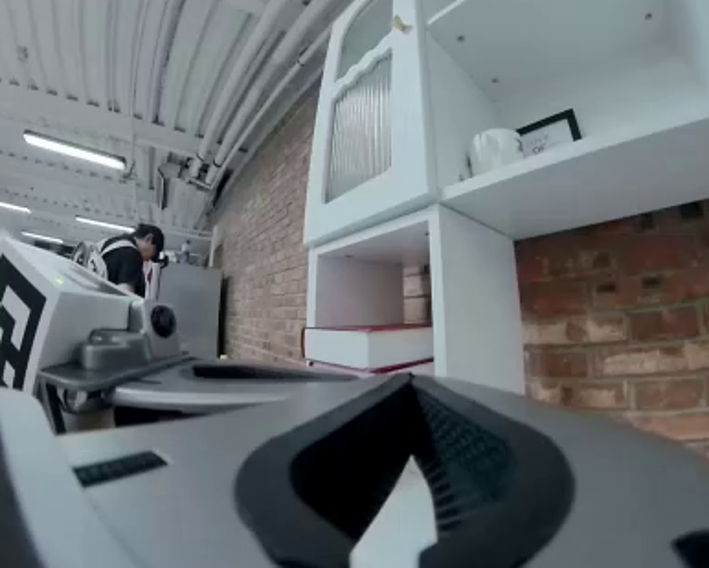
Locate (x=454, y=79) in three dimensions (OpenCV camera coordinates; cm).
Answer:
(14.8, -32.8, 35.2)

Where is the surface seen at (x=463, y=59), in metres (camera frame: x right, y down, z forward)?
(0.176, -0.396, 0.367)

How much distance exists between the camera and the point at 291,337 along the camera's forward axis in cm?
128.0

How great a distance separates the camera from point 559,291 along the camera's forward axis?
1.360ft

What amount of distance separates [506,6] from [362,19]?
36.5 cm

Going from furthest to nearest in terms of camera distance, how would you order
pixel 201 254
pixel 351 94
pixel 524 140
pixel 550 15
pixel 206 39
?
pixel 201 254
pixel 206 39
pixel 351 94
pixel 524 140
pixel 550 15

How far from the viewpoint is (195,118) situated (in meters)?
2.23

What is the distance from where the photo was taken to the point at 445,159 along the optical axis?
0.990 ft

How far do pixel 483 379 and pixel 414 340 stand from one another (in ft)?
0.36

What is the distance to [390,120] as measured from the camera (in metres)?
0.34

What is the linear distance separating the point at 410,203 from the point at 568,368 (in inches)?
16.09

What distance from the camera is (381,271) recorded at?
0.58 meters

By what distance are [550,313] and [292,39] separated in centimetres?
162.9

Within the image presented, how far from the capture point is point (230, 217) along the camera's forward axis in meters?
2.63

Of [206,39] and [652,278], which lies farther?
[206,39]

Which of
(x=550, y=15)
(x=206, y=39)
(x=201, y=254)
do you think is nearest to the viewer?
(x=550, y=15)

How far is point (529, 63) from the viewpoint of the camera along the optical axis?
13.23 inches

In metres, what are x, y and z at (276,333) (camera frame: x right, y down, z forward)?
(-0.393, 0.250, 1.426)

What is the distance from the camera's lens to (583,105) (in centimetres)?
30.8

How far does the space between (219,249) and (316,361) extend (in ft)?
9.55

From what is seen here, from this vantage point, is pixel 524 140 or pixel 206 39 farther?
pixel 206 39

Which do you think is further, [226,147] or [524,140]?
[226,147]

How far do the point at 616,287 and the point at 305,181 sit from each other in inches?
50.78
